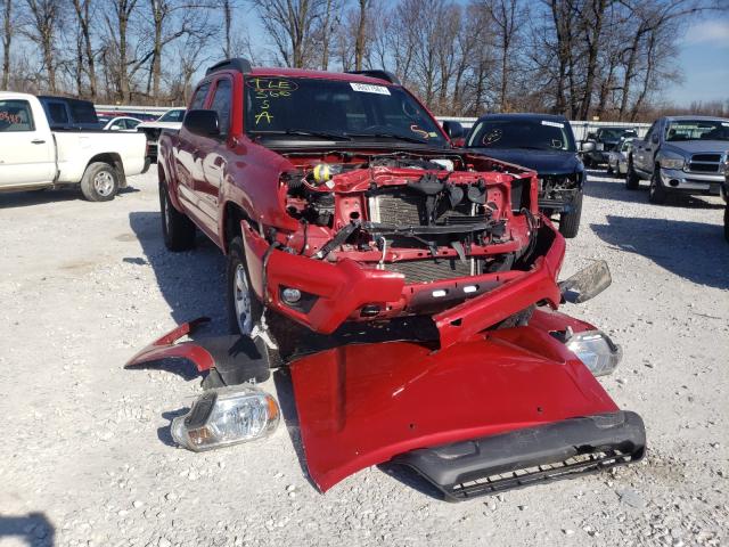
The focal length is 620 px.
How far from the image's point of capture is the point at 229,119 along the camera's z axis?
4.58m

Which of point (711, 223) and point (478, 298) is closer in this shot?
point (478, 298)

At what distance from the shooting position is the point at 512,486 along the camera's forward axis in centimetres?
277

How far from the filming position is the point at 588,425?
3.00 metres

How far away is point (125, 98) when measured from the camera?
37.4 metres

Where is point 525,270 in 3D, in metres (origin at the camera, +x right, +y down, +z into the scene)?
(1.01, -0.02, 3.92)

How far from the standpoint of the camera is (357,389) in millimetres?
3240

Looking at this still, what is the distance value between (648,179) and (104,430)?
13.0 metres

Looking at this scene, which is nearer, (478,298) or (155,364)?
(478,298)

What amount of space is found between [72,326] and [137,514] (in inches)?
104

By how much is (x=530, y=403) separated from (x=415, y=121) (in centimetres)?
278

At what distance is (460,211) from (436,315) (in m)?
0.80

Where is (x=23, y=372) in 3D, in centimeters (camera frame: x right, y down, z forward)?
(-220, 63, 402)

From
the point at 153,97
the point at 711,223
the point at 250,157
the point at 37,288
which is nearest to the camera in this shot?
the point at 250,157

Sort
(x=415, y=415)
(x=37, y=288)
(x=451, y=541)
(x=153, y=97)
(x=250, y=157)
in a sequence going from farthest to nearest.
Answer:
(x=153, y=97) > (x=37, y=288) > (x=250, y=157) > (x=415, y=415) > (x=451, y=541)

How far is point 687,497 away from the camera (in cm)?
287

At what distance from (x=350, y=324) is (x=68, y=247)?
5163 mm

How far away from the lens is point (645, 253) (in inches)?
315

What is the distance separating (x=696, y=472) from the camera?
307cm

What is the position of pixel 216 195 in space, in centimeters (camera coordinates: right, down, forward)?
(-108, -57, 455)

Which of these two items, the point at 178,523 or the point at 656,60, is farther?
the point at 656,60

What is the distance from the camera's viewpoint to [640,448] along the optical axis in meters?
3.03

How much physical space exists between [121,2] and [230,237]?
38264mm
